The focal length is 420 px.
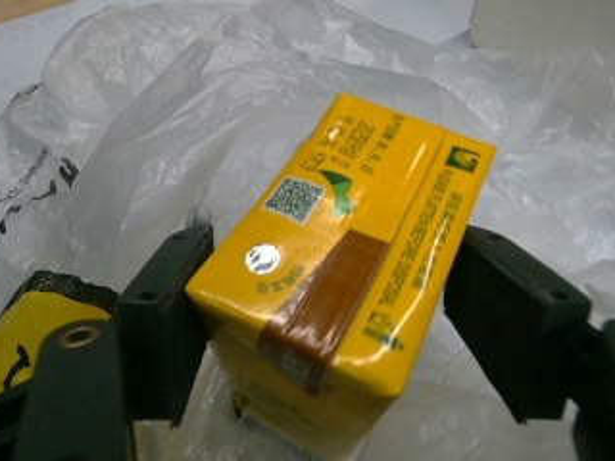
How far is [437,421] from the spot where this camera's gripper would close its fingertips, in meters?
0.086

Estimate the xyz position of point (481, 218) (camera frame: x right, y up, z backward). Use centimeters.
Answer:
(8.7, 0.6, -21.4)

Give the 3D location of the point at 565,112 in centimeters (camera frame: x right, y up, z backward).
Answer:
(15.7, 7.2, -26.0)

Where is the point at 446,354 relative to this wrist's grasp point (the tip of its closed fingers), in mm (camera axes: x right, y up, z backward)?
(52, -43, -59)

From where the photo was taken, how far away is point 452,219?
7.7 cm

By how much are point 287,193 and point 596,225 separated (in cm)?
20.5

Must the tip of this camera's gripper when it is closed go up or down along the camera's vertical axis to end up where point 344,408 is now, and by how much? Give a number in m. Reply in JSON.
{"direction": "down", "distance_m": 0.022}

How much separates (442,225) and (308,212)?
25 mm

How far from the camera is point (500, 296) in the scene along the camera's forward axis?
0.077 meters

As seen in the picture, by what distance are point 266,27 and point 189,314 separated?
28.2cm

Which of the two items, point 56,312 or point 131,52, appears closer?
point 56,312

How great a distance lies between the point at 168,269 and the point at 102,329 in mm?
14

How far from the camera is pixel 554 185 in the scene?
0.229 m

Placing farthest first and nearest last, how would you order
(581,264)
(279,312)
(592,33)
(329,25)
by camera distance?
1. (329,25)
2. (592,33)
3. (581,264)
4. (279,312)

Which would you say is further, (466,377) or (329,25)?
(329,25)

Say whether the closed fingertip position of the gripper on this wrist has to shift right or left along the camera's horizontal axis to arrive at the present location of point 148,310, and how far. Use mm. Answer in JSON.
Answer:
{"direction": "left", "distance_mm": 29}

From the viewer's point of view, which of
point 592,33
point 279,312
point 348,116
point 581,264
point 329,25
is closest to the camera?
point 279,312

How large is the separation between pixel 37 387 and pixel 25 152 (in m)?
0.141

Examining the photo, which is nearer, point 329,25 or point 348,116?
point 348,116

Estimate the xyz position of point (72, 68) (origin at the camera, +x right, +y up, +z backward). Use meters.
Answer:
(-0.098, 0.068, -0.168)

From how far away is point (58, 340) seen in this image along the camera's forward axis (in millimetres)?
61

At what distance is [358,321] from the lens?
61 mm

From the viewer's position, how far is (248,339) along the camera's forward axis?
66 millimetres

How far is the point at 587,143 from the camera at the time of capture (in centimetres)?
24.6

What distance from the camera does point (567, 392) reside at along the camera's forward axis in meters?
0.069

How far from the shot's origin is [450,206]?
8.3 cm
